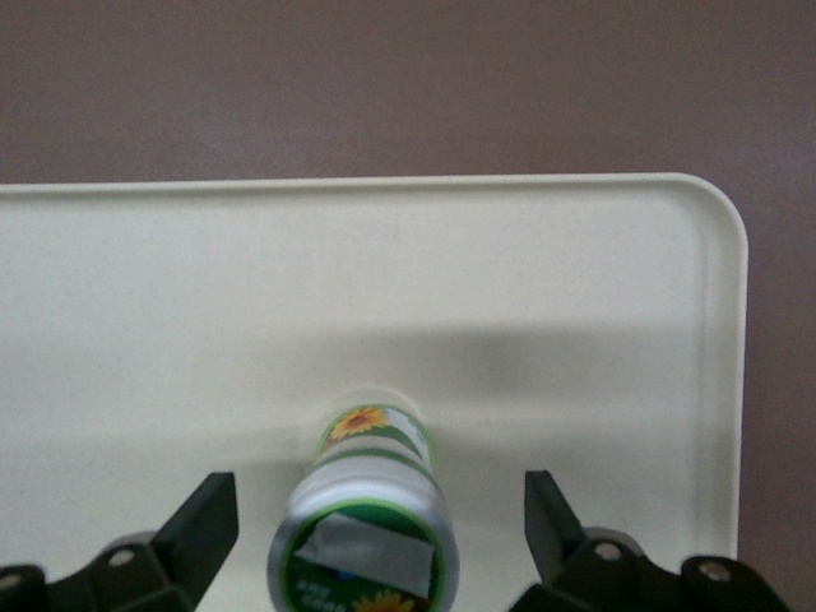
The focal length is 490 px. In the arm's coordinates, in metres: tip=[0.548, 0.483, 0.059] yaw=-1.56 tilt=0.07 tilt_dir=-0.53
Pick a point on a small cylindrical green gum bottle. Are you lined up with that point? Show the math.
Small cylindrical green gum bottle: at (367, 511)
Going straight down, the gripper lands at: (383, 475)
Error right in the image ≈ -0.004 m
Error up in the image ≈ -0.001 m
Image right, in the arm's axes = (cos(yaw), sin(yaw)) = (cos(-1.56), sin(-1.56)) = (0.011, -1.000)
Image up, in the arm's axes = (-sin(yaw), cos(yaw)) = (1.000, 0.011)
Move = error right · image right + error up · image up = -0.004 · (0.011, -1.000) + (-0.001) · (1.000, 0.011) = (-0.001, 0.004) m
Goal = tip + move = (0.548, 0.483) + (-0.001, 0.004) = (0.547, 0.487) m
Distance to move = √((-0.001)² + 0.004²) = 0.004 m
Lined up (within 0.02 m)? 0.004 < 0.02, so yes
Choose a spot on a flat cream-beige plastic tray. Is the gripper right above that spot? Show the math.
Flat cream-beige plastic tray: at (180, 293)
Going straight down, the gripper lands at: (383, 475)
Error right in the image ≈ -0.088 m
Error up in the image ≈ 0.058 m
Image right, in the arm's axes = (cos(yaw), sin(yaw)) = (cos(-1.56), sin(-1.56)) = (0.011, -1.000)
Image up, in the arm's axes = (-sin(yaw), cos(yaw)) = (1.000, 0.011)
Move = error right · image right + error up · image up = -0.088 · (0.011, -1.000) + 0.058 · (1.000, 0.011) = (0.057, 0.089) m
Goal = tip + move = (0.548, 0.483) + (0.057, 0.089) = (0.605, 0.572) m
Distance to move = √(0.057² + 0.089²) = 0.106 m
Lined up (within 0.02 m)? 0.106 ≥ 0.02, so no
